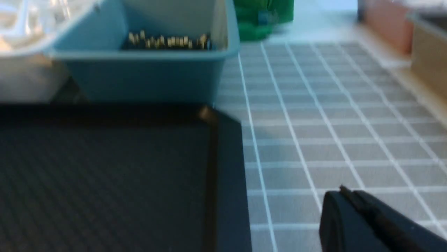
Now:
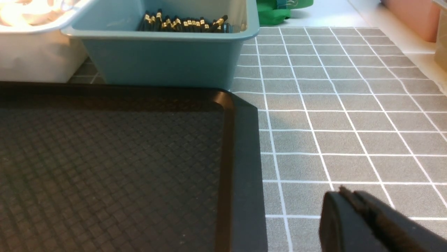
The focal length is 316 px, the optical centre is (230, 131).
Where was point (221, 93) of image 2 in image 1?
[205, 110]
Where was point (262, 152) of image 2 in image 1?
[247, 163]
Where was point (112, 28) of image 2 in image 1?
[96, 48]
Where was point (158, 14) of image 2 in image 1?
[142, 33]
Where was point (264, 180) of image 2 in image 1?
[249, 190]
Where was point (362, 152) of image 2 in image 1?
[345, 159]
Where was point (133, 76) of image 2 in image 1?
[117, 94]
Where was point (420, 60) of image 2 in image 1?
[398, 71]
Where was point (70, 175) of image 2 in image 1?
[53, 194]
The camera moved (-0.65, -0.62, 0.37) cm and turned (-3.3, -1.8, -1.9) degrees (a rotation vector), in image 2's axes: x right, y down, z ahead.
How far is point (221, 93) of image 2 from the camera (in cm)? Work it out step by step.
In image 1: (205, 110)
Lens distortion: small
With the camera's turn undone = (205, 110) rotated by (3.3, 1.8, 1.9) degrees = (216, 91)
Disparity in x = 216 - 221 = -5 px, too small to triangulate
Depth ~ 40.7 cm
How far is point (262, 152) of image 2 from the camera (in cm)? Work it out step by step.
In image 1: (247, 163)
Lens distortion: small
With the camera's turn undone = (247, 163) rotated by (3.3, 1.8, 1.9) degrees = (256, 145)
Disparity in y = 145 - 152 = -7 px, too small to triangulate
Depth ~ 34.7 cm
